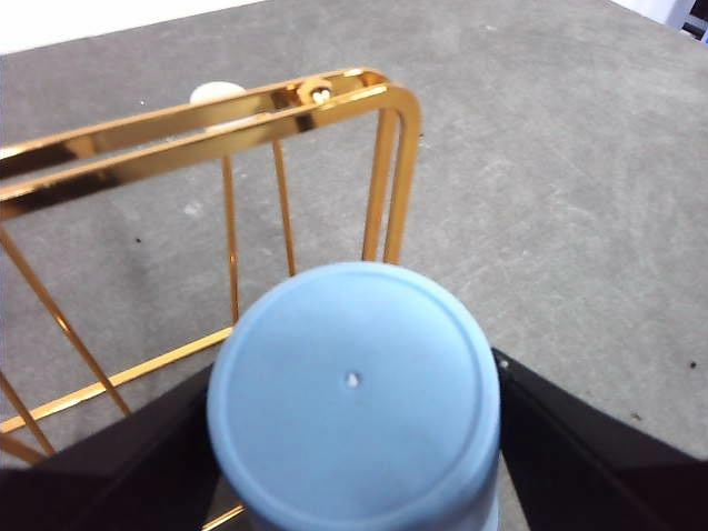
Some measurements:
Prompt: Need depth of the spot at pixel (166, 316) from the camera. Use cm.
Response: about 28.5 cm

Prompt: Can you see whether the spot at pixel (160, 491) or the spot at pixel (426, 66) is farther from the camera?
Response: the spot at pixel (426, 66)

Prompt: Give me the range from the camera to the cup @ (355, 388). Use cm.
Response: about 9.4 cm

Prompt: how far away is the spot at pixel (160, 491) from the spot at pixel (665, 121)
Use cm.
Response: about 48.8 cm

